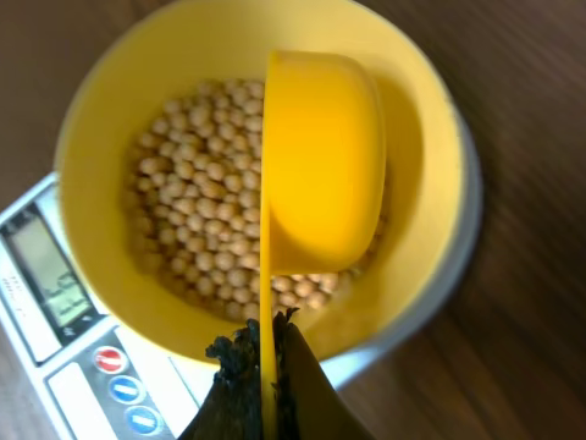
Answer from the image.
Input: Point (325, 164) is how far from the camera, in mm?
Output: 94
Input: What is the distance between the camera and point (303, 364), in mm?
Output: 74
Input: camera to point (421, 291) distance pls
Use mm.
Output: 107
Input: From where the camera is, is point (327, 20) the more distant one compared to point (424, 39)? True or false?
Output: False.
